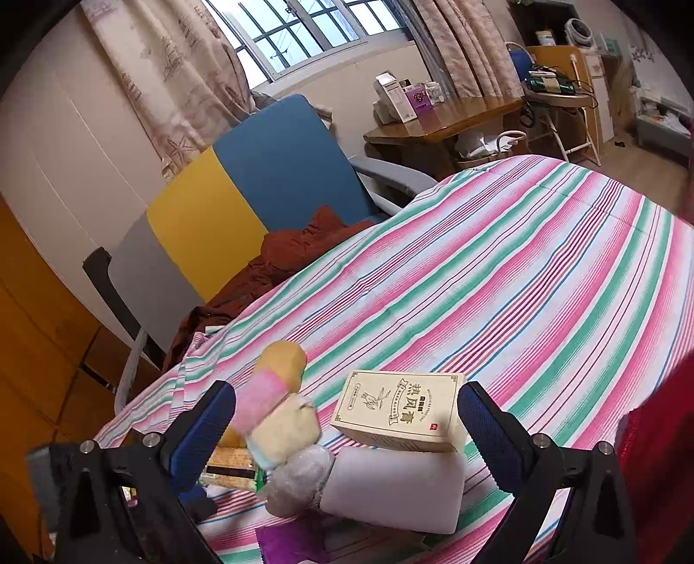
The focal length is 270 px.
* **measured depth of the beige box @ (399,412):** 0.180 m.
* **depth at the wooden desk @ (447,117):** 0.767 m.
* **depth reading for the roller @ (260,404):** 0.259 m.
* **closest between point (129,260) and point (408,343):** Point (408,343).
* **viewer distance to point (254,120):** 0.762 m.
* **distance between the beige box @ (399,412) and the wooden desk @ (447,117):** 0.996 m.
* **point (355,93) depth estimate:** 0.966 m.
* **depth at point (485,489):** 0.152 m.
